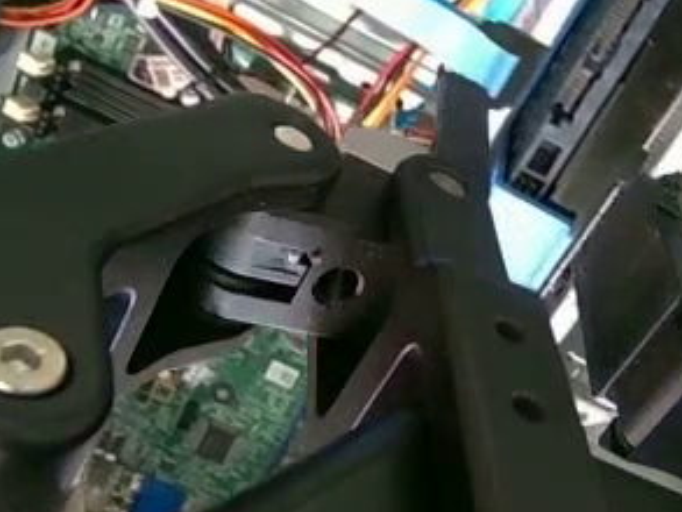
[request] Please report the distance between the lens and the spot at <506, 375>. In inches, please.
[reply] Roughly 3.2 in
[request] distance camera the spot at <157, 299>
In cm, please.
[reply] Roughly 10.9 cm
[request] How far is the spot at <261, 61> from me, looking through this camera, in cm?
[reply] Roughly 33.1 cm
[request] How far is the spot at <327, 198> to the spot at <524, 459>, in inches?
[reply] Roughly 1.9 in
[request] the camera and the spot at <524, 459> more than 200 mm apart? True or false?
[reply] False
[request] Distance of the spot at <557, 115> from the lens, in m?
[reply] Roughly 0.197 m
